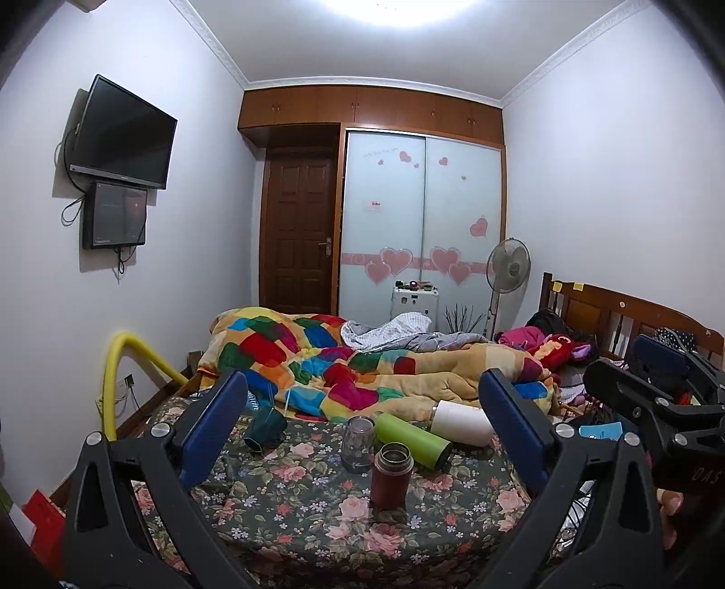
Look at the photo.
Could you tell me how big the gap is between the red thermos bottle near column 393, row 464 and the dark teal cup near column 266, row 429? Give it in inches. 9.2
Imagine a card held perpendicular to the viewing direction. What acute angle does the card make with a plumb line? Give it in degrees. 13
